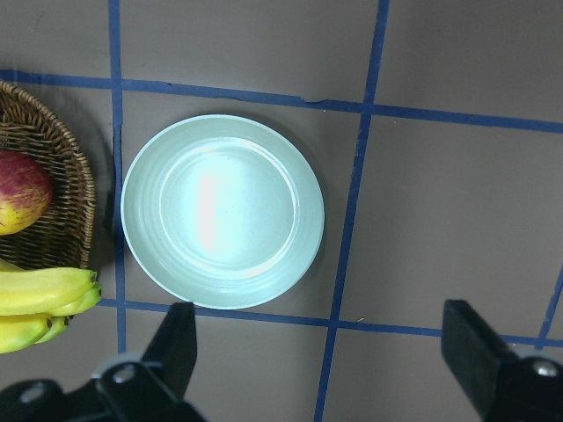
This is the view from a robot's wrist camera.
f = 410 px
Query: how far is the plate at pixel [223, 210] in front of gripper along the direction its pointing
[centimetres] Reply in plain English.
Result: Still 26 centimetres.
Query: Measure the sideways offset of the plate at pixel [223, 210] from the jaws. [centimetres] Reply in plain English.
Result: Looks like 8 centimetres to the left.
